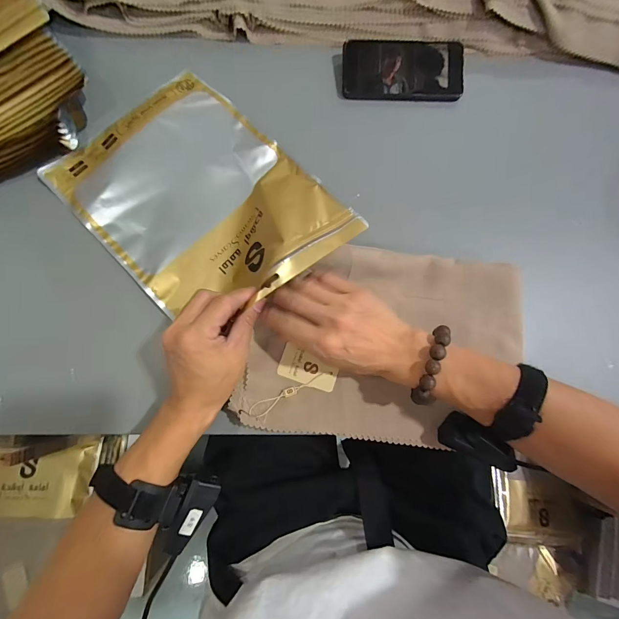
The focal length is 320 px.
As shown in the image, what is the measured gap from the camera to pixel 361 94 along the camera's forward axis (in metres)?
0.441

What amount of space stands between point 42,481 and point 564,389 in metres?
0.822

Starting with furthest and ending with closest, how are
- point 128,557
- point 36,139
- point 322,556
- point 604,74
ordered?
point 604,74
point 36,139
point 322,556
point 128,557

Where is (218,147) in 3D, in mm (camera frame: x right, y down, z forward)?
(-119, -212, 421)

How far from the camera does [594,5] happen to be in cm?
41.9

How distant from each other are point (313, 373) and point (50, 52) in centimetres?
50.5

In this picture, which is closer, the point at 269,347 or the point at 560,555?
the point at 269,347

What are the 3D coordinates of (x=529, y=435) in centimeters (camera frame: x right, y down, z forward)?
(18.2, 10.5, 26.7)

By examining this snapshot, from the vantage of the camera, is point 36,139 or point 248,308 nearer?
point 248,308

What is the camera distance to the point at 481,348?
0.356 metres

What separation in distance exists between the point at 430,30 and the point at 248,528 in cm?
71.3

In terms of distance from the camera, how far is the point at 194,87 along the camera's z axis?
0.442m

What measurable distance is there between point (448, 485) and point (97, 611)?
1.282 feet

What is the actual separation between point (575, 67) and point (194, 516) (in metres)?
0.754

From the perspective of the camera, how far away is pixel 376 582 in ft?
1.013

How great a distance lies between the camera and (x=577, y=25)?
0.434 metres

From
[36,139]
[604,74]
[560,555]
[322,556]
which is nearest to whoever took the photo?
[322,556]

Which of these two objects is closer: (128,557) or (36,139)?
(128,557)

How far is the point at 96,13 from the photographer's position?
445 mm

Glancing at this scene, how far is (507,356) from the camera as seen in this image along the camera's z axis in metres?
0.355

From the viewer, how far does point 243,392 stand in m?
0.343

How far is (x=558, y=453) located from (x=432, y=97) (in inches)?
17.83

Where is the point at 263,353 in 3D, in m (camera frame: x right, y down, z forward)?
(-0.052, 0.050, 0.360)
